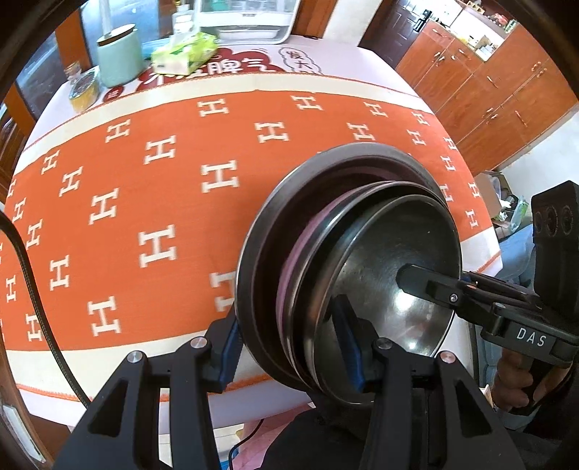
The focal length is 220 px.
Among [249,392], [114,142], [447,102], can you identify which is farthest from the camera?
[447,102]

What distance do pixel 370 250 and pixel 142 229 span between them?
252 millimetres

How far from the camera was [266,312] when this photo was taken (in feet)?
0.32

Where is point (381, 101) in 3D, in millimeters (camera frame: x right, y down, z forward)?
(230, -356, 430)

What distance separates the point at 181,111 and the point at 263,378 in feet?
1.36

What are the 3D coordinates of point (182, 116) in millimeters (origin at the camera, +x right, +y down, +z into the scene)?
(-175, -213, 292)

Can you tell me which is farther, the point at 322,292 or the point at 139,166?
the point at 139,166

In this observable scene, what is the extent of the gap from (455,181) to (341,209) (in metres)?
0.52

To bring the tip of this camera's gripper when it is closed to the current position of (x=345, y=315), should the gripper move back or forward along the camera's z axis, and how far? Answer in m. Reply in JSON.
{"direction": "back", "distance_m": 0.034}

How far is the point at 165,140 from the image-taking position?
0.27m

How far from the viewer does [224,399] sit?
199mm

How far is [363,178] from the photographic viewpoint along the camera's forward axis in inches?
4.40

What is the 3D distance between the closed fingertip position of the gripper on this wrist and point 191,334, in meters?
0.15

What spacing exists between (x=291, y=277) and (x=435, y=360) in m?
0.07

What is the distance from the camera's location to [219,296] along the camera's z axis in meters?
0.23

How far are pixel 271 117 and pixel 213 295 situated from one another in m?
0.29

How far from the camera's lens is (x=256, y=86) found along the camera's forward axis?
346mm

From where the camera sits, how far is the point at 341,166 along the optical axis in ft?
0.33

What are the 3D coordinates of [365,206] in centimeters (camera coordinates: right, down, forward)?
(3.1, -1.6, 8.6)

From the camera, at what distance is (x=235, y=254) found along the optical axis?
0.822 ft

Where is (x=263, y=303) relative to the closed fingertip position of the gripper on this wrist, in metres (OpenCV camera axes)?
(-0.011, -0.009, -0.034)

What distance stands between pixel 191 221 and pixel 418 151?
46.4 centimetres

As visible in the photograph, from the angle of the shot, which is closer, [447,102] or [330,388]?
[330,388]

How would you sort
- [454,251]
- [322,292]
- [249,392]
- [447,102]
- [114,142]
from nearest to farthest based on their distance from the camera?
[322,292] < [454,251] < [249,392] < [114,142] < [447,102]

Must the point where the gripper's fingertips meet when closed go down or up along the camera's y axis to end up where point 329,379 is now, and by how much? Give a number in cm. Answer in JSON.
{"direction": "down", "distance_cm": 3.7}

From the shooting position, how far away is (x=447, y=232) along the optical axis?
4.35 inches

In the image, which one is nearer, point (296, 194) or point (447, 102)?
point (296, 194)
